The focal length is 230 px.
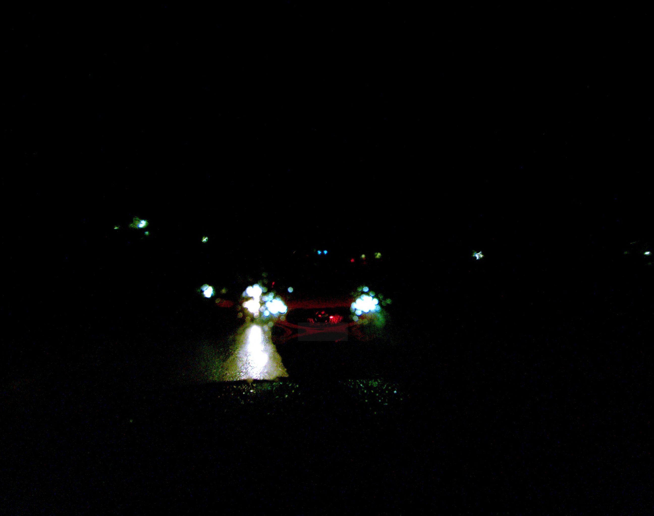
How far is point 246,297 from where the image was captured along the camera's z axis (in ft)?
19.2

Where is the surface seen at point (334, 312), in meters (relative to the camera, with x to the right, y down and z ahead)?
(0.09, 0.76, 3.35)

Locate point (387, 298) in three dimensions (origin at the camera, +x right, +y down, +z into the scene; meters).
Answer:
(2.31, 1.50, 8.95)

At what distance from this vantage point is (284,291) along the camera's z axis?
4364 mm

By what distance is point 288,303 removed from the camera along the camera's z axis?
369 centimetres

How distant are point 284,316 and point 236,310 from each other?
289 centimetres

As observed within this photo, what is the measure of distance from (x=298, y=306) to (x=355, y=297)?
1.02 meters

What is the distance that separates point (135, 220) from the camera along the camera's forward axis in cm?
5922

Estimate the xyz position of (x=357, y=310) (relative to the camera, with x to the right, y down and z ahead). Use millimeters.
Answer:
(442, 760, 3477)

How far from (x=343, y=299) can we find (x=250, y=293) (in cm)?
313

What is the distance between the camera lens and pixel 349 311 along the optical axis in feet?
11.2

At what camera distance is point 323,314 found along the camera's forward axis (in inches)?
130

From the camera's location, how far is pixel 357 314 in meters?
3.36

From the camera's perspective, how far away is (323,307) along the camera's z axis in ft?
11.4

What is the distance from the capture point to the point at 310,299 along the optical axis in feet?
12.2
